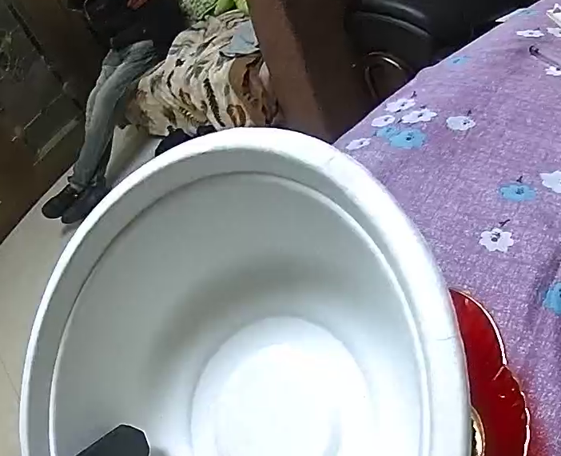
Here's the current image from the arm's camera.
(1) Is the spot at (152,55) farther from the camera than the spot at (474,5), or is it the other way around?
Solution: spot at (152,55)
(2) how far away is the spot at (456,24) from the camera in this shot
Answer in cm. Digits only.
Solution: 119.0
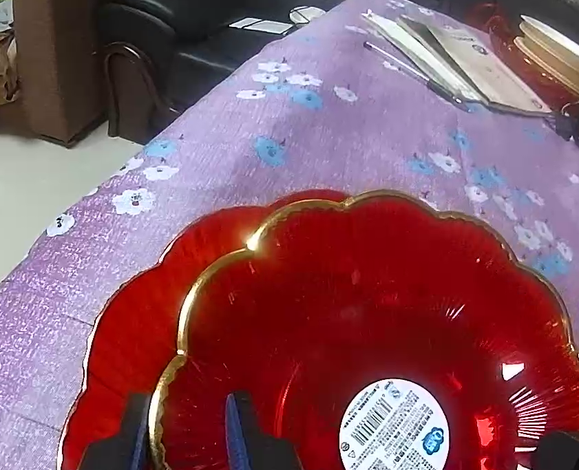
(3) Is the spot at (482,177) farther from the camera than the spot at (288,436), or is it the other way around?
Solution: spot at (482,177)
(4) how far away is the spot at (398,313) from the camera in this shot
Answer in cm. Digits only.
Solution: 14.9
